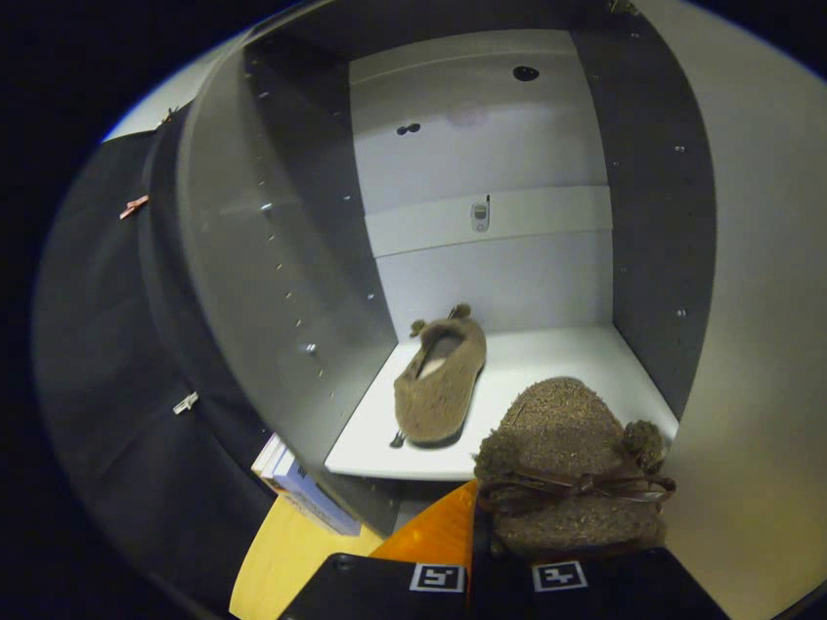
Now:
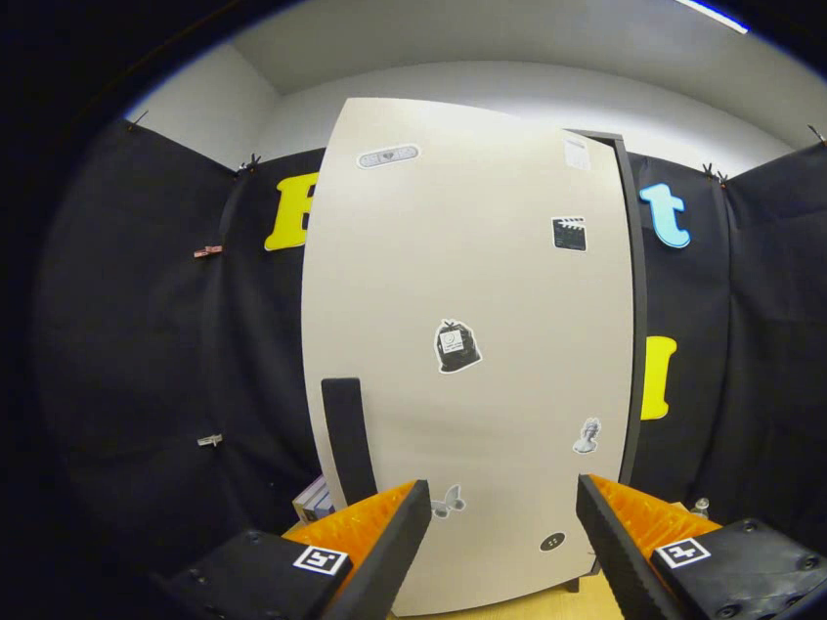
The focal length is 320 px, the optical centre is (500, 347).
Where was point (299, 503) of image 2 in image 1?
[258, 468]
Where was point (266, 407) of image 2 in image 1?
hidden
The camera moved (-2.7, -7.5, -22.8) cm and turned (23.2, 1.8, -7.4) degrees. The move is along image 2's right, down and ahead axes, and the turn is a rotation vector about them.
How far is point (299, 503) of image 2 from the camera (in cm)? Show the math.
Same point in image 1: (258, 468)
Lens distortion: too large to triangulate
Depth by eye ≈ 48.5 cm
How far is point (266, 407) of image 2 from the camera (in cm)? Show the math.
Same point in image 1: hidden, so can't triangulate
Depth by eye ≈ 80.0 cm
